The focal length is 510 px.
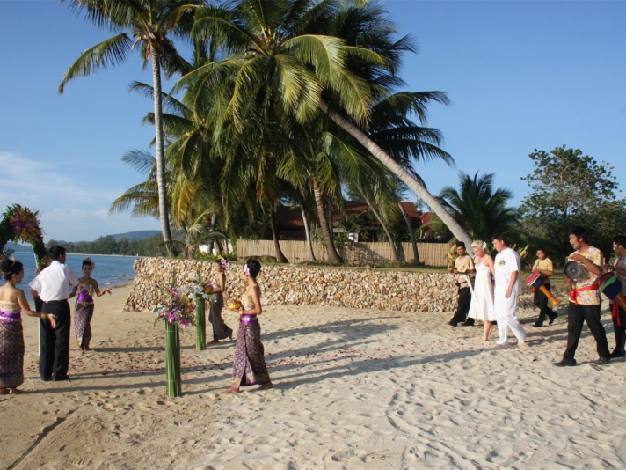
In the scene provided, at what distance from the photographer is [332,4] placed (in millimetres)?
15027

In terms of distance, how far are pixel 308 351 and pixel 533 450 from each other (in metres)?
4.51

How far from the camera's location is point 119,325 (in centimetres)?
1213

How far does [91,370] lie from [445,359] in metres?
5.11

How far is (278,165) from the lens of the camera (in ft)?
61.5

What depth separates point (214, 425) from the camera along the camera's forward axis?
505 cm

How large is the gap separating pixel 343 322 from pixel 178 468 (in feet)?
23.7

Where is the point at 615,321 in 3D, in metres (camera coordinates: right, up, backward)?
(4.15, -1.19, -6.99)

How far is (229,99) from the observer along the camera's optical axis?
15323mm

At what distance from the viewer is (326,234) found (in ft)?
61.2

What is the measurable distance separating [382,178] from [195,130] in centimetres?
945

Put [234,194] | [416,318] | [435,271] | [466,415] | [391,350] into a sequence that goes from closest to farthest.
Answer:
[466,415] < [391,350] < [416,318] < [435,271] < [234,194]

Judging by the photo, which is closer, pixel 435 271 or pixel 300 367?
pixel 300 367

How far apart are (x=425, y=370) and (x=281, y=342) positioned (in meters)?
3.08

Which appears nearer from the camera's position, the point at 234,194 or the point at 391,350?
the point at 391,350

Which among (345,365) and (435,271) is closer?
(345,365)

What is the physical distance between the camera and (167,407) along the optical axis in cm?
567

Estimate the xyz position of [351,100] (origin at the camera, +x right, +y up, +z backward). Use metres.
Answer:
(0.98, 3.45, -13.10)

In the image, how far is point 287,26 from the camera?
15738 mm

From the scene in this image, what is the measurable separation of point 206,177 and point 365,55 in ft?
32.1

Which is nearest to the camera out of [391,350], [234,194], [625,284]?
[625,284]

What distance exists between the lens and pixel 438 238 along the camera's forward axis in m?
31.9

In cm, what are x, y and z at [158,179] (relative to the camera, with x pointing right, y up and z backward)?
(-513, 186, -1688)
